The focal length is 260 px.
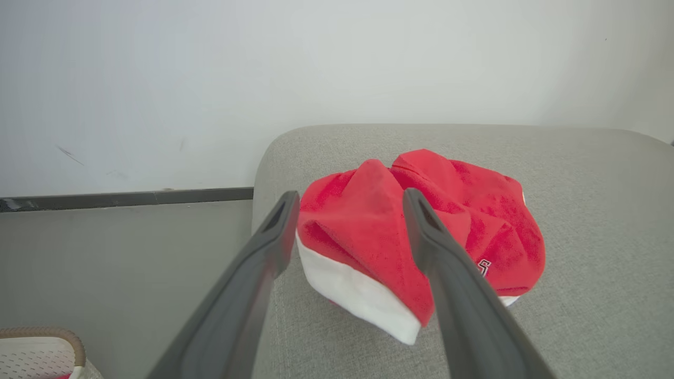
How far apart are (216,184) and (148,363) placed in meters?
0.456

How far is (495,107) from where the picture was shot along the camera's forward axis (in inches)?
28.23

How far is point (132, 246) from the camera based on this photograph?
63.7cm

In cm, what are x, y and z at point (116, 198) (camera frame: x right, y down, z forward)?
(-61.8, -3.5, 70.3)

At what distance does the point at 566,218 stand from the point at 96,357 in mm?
788

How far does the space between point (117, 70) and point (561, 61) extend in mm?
1055

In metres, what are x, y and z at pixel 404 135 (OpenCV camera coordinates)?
(0.107, -0.123, 0.422)

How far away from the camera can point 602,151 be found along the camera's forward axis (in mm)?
475

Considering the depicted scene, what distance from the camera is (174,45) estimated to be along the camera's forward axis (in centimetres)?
50.4

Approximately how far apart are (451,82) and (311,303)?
0.663m

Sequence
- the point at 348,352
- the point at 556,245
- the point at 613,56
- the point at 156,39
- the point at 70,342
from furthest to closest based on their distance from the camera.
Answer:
1. the point at 613,56
2. the point at 156,39
3. the point at 70,342
4. the point at 556,245
5. the point at 348,352

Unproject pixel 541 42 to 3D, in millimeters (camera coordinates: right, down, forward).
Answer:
(496, -412, 607)

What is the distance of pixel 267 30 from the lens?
515 millimetres

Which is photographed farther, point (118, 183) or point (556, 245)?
point (118, 183)

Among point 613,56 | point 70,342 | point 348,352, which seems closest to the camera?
point 348,352

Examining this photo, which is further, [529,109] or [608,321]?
[529,109]

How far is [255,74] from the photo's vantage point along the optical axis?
0.568 meters

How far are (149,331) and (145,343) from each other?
25 millimetres

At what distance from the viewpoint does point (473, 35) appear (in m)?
0.577

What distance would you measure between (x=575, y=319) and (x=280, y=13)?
64.3 centimetres

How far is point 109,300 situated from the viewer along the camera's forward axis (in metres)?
0.535

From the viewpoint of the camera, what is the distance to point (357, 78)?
1.999 feet

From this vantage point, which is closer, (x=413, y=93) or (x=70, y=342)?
(x=70, y=342)
